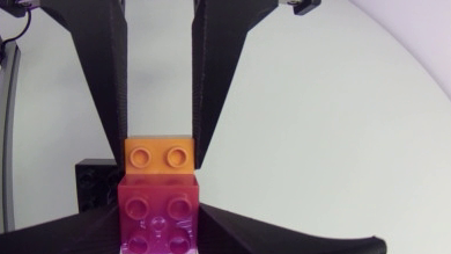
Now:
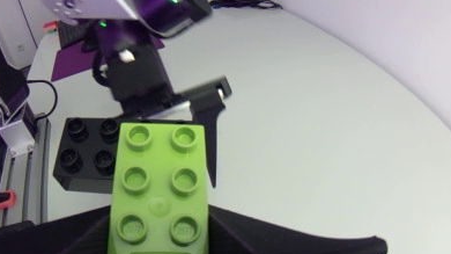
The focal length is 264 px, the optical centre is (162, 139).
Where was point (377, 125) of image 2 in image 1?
[379, 74]
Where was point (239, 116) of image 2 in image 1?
hidden
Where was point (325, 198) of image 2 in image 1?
[336, 138]
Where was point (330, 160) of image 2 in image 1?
[336, 99]
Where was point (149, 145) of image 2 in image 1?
moved
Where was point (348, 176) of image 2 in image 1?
[356, 118]
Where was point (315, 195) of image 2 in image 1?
[325, 132]
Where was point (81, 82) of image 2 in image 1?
hidden
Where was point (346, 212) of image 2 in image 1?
[358, 155]
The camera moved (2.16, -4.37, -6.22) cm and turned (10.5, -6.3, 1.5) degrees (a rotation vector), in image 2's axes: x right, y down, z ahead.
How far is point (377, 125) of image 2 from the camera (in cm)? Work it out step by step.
Same point in image 1: (379, 74)
Lens distortion: too large to triangulate
Depth by eye ≈ 39.5 cm
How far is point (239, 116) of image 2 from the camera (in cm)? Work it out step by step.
Same point in image 1: hidden, so can't triangulate
Depth by eye ≈ 47.6 cm
